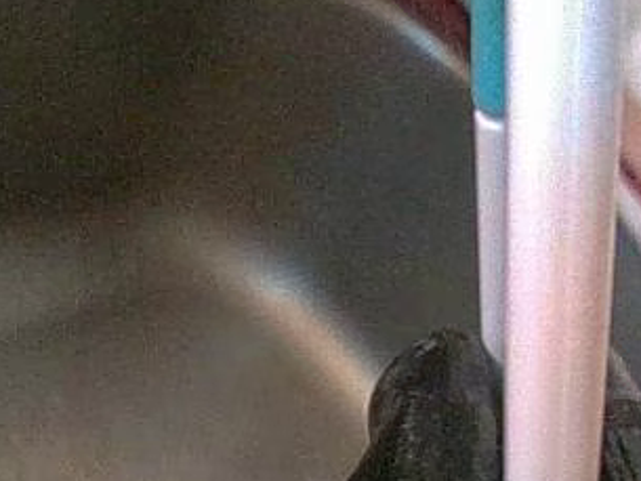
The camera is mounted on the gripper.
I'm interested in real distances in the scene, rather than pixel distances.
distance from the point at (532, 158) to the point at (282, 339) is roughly 319 mm
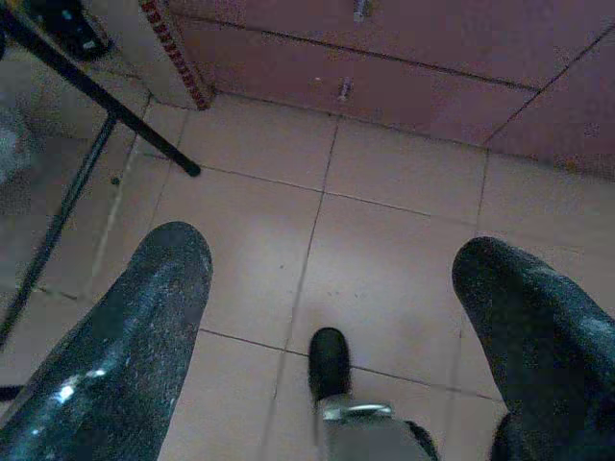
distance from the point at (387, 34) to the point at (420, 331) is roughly 474 mm
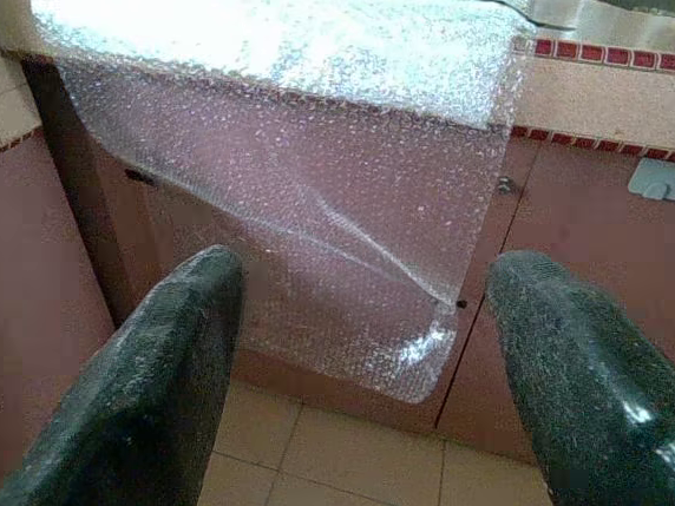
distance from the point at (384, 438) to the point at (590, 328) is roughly 930 mm
